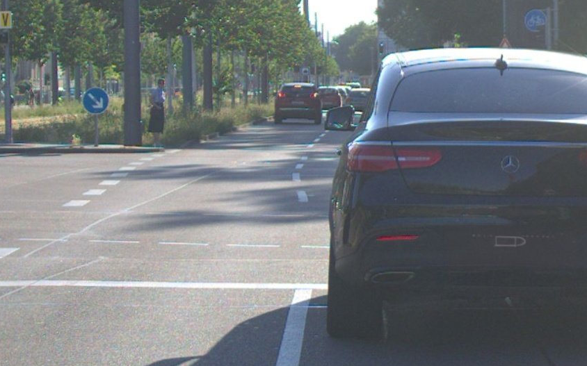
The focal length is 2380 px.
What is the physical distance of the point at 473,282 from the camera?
1294 cm

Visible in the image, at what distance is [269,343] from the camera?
1402 centimetres

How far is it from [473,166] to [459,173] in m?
0.09

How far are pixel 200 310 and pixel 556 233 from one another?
381 centimetres

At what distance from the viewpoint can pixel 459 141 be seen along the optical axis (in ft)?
42.4

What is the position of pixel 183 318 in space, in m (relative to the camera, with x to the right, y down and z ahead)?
(-0.71, 0.87, 15.45)

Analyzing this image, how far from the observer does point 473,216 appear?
508 inches

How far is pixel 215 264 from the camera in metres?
20.3

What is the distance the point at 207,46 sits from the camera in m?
77.6

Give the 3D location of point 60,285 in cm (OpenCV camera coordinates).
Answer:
(-174, 76, 1780)

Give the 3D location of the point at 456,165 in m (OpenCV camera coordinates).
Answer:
(0.88, -0.09, 12.86)

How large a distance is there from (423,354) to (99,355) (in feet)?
6.03

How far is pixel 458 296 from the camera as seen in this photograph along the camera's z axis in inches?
522

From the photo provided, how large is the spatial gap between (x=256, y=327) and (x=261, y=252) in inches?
279

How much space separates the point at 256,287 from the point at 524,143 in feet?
17.5

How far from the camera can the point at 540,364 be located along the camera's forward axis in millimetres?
13047

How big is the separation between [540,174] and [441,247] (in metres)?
0.66

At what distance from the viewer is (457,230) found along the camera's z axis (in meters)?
12.8
